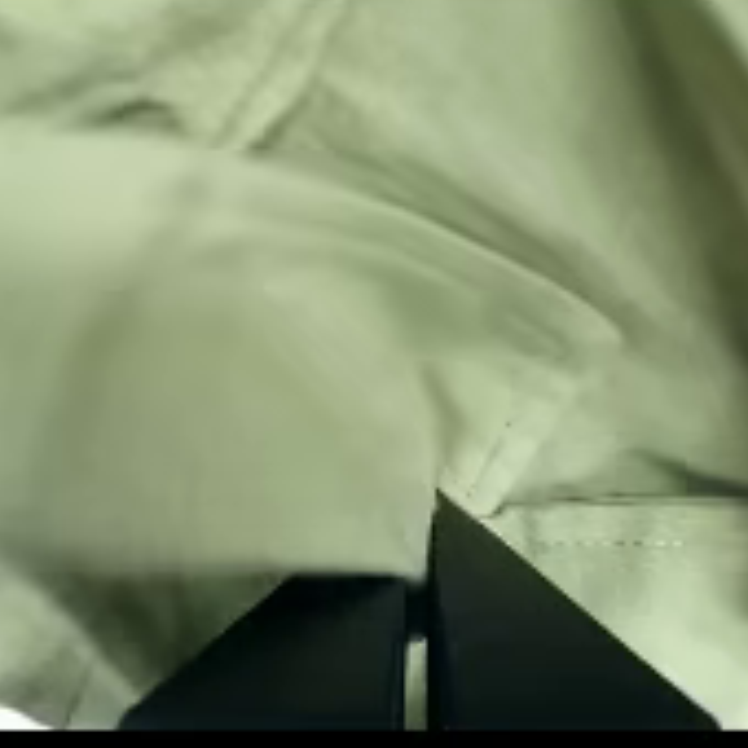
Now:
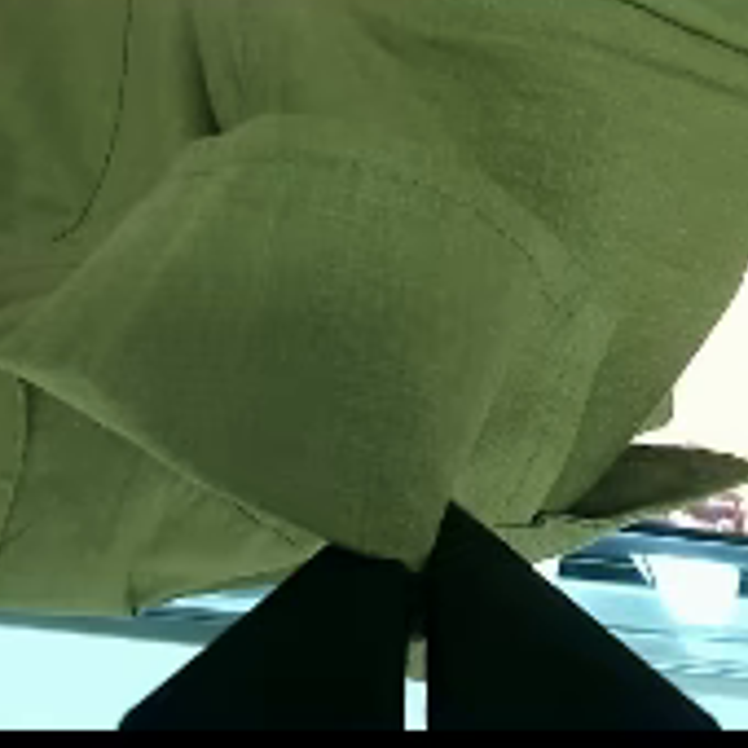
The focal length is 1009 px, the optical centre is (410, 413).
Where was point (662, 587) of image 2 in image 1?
out of view
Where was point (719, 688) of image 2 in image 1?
out of view
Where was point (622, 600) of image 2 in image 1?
out of view
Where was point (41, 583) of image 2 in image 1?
out of view
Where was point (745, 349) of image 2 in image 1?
out of view
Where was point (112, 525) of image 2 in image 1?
out of view
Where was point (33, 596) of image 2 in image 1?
out of view
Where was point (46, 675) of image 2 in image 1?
out of view
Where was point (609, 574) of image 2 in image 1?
out of view
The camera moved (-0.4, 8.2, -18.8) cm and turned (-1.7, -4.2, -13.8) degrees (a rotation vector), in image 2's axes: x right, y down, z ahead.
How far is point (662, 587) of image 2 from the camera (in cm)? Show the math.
Same point in image 1: out of view, so can't triangulate
Depth ≈ 42.7 cm
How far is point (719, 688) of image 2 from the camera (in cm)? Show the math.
Same point in image 1: out of view, so can't triangulate
Depth ≈ 44.2 cm
